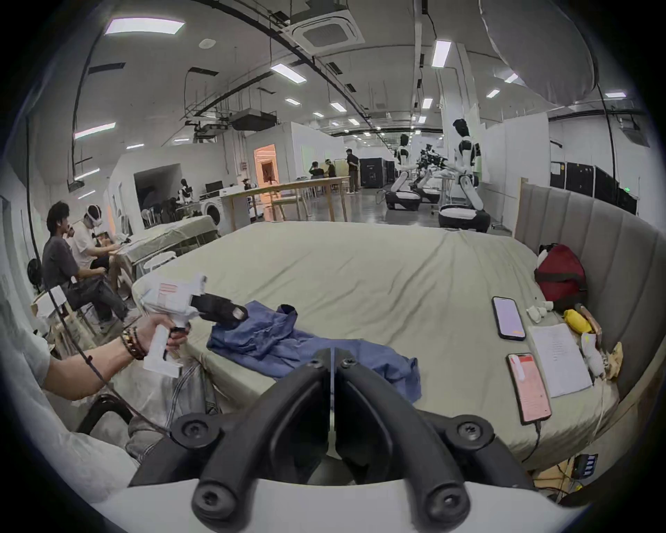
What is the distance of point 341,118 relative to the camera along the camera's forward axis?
6.837m

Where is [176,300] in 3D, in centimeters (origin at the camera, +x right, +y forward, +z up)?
(-30.5, 30.2, -6.6)

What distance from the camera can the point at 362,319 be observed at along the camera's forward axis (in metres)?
0.456

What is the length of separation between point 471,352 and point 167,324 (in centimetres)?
62.3

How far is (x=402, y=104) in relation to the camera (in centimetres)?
620.1

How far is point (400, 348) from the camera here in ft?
1.196

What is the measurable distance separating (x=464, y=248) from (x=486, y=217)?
6.047 feet

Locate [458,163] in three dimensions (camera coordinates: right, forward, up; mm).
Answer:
(1533, 1871, 1255)

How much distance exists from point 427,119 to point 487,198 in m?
5.919

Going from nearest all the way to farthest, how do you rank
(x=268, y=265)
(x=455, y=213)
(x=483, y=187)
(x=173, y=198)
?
(x=268, y=265), (x=455, y=213), (x=483, y=187), (x=173, y=198)

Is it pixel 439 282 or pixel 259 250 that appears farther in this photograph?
pixel 259 250

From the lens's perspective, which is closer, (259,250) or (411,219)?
(259,250)

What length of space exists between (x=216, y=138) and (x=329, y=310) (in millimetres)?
9017

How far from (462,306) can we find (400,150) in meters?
3.703

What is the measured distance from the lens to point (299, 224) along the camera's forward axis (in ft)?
4.547

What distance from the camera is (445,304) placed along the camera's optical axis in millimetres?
465

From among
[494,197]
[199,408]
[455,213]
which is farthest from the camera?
[494,197]

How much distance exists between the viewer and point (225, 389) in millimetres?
369

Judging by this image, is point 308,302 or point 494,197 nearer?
point 308,302

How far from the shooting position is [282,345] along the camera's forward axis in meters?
0.371

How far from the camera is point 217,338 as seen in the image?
36.5 centimetres

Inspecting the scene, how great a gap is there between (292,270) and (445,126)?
6.279 meters

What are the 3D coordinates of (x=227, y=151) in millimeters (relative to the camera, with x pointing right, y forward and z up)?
(-4348, 6409, 4740)
